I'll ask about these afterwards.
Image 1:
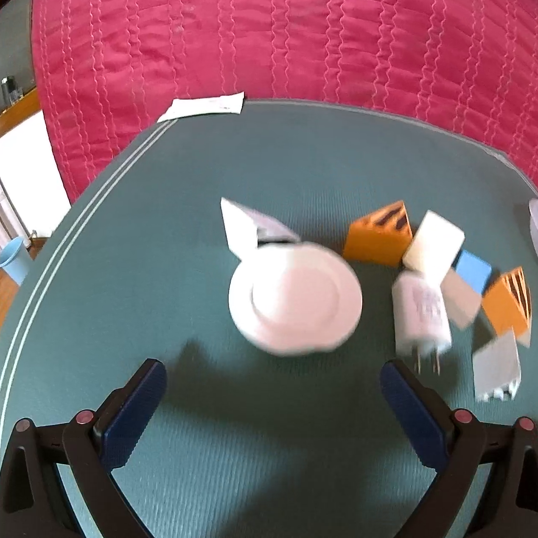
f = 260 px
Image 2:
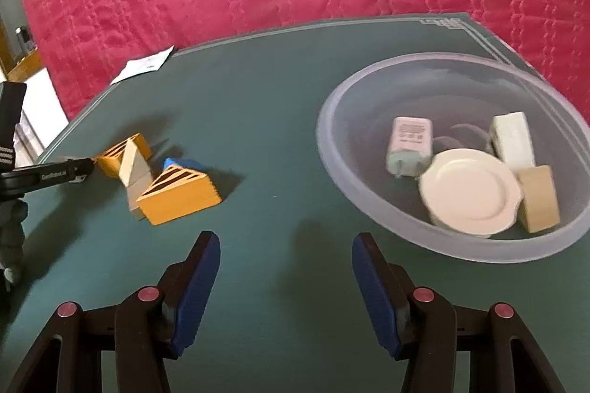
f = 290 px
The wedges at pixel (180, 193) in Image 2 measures 3.8 cm across.
